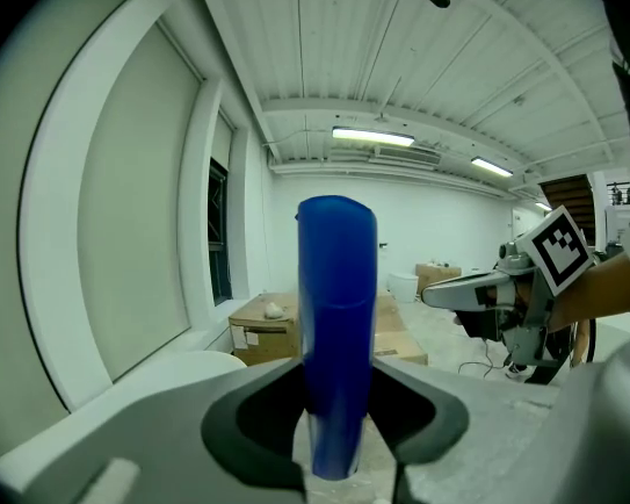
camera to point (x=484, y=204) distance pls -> 2.978 m
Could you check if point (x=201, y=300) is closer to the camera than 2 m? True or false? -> true
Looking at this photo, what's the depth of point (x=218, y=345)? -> 1.142 m
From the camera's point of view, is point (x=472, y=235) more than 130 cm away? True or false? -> true
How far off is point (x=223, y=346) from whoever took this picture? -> 1.195 m
